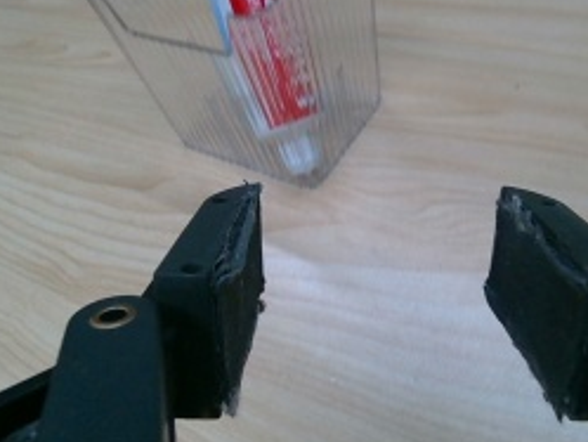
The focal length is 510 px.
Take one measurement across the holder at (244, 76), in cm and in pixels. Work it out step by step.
Actual size ≈ 12.5 cm
Edge pixels: (126, 55), (376, 55)
Size in the image = 376 - 126 = 250 px
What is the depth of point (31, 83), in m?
0.390
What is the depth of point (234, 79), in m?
0.221
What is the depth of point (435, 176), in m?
0.260
